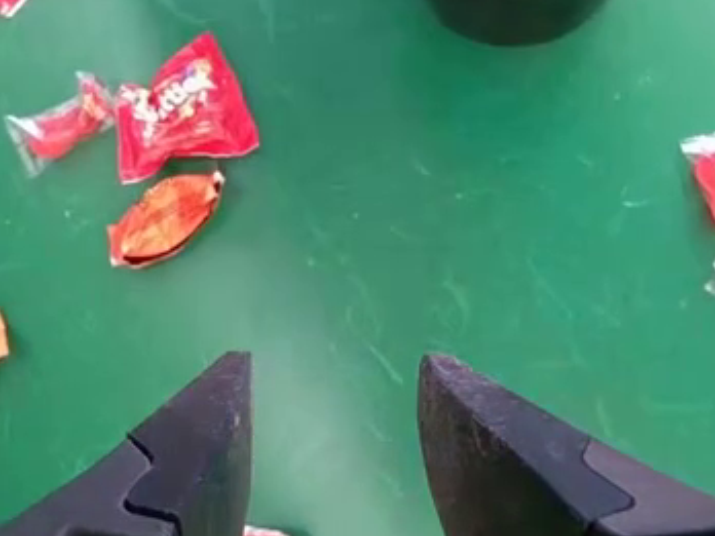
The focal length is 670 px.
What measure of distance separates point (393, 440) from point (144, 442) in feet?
0.900

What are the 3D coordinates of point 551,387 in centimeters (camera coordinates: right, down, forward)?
(9.2, 5.8, 33.2)

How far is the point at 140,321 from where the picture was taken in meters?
0.362

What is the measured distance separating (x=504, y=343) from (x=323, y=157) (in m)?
0.138

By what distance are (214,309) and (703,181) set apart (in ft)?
0.830

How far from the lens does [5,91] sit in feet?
1.322

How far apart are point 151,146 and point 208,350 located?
0.117 metres

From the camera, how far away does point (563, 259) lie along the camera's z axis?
0.344 metres

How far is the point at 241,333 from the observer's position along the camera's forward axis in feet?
1.163

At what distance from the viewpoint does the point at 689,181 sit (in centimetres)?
34.6

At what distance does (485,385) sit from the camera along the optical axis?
0.309 ft

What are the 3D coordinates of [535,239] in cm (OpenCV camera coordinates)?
(8.8, -1.4, 34.8)

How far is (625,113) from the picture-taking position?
0.356m

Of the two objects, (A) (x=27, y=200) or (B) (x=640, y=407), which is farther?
(A) (x=27, y=200)

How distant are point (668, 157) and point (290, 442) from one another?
9.34 inches

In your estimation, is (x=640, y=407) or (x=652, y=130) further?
(x=652, y=130)

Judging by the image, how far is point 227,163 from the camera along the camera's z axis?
14.79 inches

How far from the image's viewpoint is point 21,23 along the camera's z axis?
41.2 cm

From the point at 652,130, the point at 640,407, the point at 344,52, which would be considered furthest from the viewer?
the point at 344,52

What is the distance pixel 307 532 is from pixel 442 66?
255mm

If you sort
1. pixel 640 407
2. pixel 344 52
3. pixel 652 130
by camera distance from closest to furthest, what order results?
pixel 640 407 < pixel 652 130 < pixel 344 52

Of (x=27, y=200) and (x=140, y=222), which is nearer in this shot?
(x=140, y=222)

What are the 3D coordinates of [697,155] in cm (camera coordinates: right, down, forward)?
(16.5, -5.5, 34.6)
